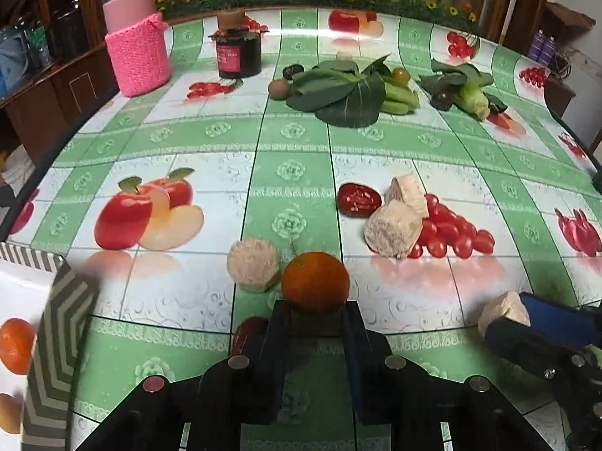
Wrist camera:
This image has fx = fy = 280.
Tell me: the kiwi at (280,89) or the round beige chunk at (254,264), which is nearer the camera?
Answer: The round beige chunk
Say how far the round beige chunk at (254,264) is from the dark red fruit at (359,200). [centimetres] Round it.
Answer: 7 cm
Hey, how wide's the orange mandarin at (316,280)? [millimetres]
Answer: 31 mm
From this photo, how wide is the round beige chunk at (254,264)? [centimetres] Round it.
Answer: 3 cm
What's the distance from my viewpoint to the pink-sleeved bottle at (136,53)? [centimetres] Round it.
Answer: 23 cm
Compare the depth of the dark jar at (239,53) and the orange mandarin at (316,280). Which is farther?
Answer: The dark jar
